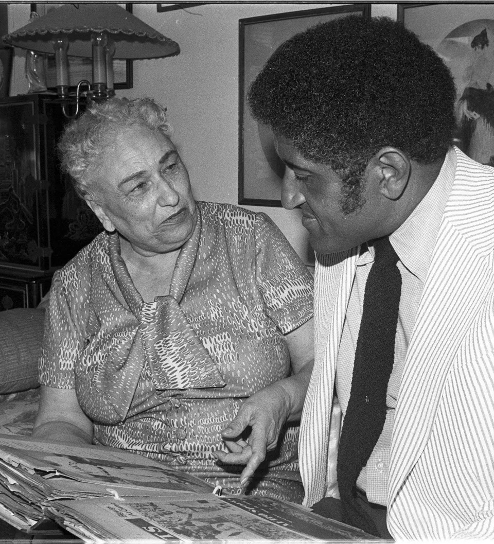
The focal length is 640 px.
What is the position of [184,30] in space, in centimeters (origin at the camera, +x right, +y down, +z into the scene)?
(-29, -110, 290)

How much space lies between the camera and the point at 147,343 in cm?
152

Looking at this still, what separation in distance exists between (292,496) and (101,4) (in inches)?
73.6

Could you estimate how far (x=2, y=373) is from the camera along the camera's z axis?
2068 mm

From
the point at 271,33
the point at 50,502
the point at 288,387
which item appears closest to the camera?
the point at 50,502

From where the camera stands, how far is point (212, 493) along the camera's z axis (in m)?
0.98

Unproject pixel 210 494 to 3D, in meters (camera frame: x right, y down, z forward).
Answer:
(-0.05, 0.34, 0.96)

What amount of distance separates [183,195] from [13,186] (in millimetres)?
2242

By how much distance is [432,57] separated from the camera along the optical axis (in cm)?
102

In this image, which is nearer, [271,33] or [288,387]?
[288,387]

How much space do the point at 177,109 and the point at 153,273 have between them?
1.58 meters

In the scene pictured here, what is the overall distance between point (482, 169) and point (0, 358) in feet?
5.28

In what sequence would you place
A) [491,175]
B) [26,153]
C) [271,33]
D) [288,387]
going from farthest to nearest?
[26,153] > [271,33] > [288,387] > [491,175]

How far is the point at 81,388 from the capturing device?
62.6 inches

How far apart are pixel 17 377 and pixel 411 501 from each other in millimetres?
1453

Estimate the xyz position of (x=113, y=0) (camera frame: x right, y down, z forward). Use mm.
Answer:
(-430, -877, 2055)

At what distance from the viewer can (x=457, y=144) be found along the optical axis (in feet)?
7.15

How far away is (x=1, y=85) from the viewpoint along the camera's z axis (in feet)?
11.9

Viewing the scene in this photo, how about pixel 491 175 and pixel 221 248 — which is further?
pixel 221 248

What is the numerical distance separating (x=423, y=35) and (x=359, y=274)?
48.5 inches

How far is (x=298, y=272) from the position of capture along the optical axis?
1601 mm

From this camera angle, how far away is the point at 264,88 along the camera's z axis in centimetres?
107
